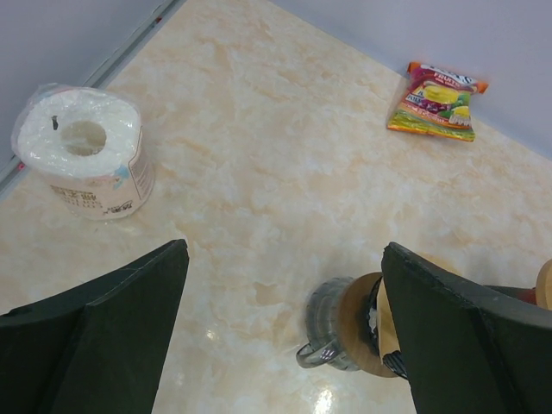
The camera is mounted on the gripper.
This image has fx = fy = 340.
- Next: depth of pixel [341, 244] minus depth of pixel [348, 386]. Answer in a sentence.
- Compared with pixel [348, 386], pixel [341, 244] is farther from the lens by 62 mm.
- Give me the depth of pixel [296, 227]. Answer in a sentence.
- From where the picture was taken, pixel [296, 227] is about 460 mm away.
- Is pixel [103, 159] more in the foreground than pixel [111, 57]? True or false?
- True.
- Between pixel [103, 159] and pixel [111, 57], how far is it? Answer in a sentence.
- Taking depth into account, pixel [111, 57] and pixel [103, 159] are 266 mm apart.
